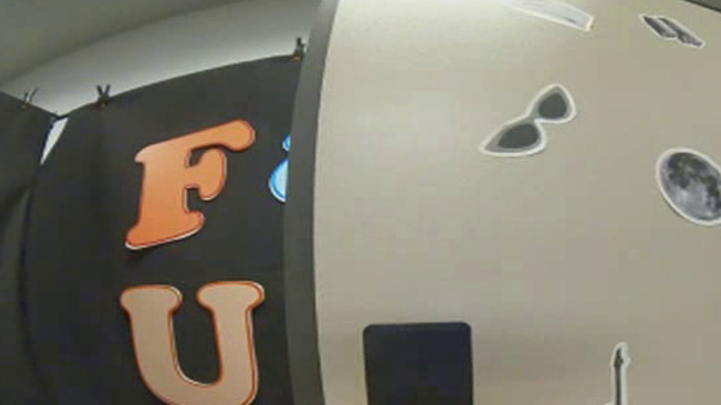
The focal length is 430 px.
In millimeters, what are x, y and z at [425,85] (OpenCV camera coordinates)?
(31, -69, 205)

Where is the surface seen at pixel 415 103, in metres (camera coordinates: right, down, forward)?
(0.025, -0.056, 0.201)

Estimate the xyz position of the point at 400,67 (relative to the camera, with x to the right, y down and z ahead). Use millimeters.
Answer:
(18, -82, 212)

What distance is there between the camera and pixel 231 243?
31.52 inches

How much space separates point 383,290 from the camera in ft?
0.55

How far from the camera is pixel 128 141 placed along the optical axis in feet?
3.17

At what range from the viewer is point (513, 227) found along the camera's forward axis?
16.9cm

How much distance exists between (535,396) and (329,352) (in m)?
0.09

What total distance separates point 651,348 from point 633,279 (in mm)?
37

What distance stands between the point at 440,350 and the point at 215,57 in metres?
1.32

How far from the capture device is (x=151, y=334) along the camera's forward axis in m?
0.75

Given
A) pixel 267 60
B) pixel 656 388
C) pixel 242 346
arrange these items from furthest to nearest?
pixel 267 60 > pixel 242 346 > pixel 656 388

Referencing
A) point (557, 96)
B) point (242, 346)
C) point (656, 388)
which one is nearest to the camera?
point (656, 388)

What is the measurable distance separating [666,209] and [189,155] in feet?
3.01

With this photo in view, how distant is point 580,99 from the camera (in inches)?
7.52

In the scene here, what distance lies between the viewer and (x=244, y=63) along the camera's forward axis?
102.8 cm

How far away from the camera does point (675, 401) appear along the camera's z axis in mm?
129

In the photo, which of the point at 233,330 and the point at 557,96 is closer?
the point at 557,96

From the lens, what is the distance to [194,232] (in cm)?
82.2

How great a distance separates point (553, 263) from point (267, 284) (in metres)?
0.66

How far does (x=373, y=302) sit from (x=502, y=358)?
6.0 cm

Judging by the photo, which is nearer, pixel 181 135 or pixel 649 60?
pixel 649 60
